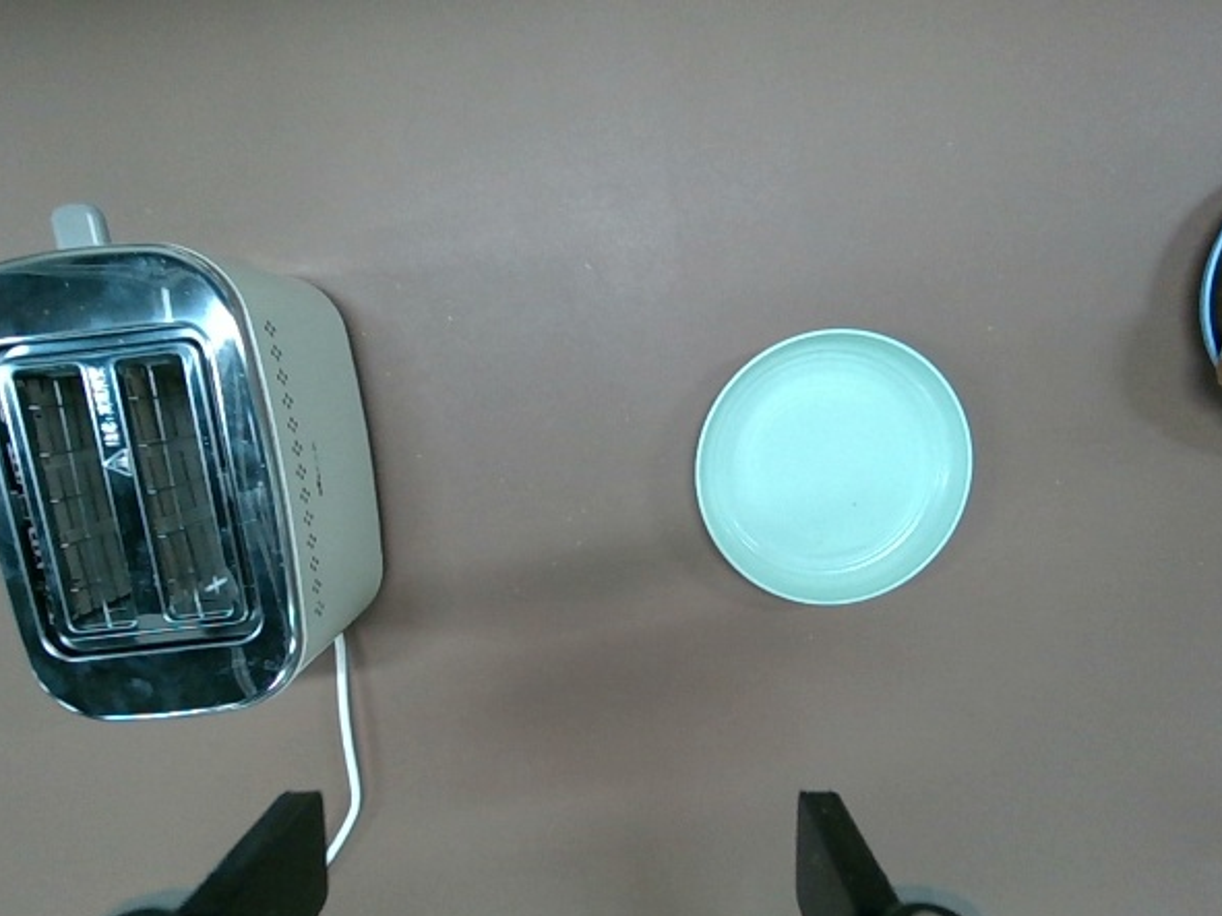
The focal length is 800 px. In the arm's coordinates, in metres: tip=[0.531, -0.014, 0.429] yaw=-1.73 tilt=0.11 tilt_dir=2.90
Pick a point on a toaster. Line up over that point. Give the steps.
Toaster: at (160, 393)
Going straight down, the gripper lands at: (605, 472)
Gap right in the image ≈ -0.236 m
Gap up in the image ≈ 0.072 m
Image right, in the arm's axes = (cos(yaw), sin(yaw)) = (cos(-1.73), sin(-1.73)) = (-0.159, -0.987)
Image up, in the arm's axes = (-sin(yaw), cos(yaw)) = (0.987, -0.159)
Move = gap right × image right + gap up × image up = -0.236 × (-0.159, -0.987) + 0.072 × (0.987, -0.159) = (0.109, 0.221) m
New position = tip + move = (0.531, -0.014) + (0.109, 0.221) = (0.640, 0.207) m
Distance to move = √(0.109² + 0.221²) = 0.246 m
Lined up before moving (within 0.02 m)? 0.246 ≥ 0.02, so no
